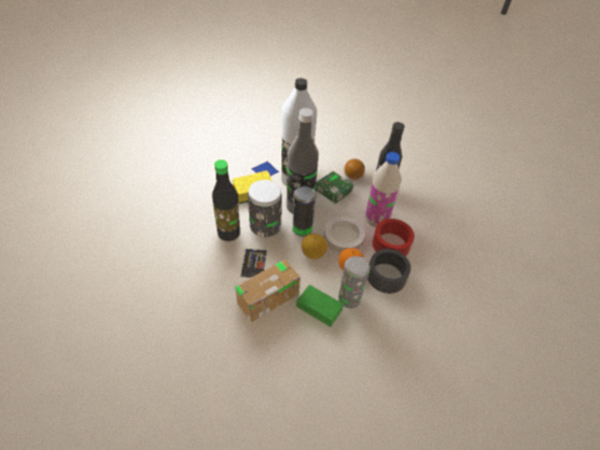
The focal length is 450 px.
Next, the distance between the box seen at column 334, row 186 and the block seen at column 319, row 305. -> Approximately 0.381m.
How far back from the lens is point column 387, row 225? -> Approximately 1.147m.
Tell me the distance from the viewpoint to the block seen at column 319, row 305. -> Approximately 0.990m.
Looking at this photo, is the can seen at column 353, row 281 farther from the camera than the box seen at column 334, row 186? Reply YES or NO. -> NO.
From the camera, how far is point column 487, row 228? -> Approximately 1.202m.
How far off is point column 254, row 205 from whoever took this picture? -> Approximately 1.067m.
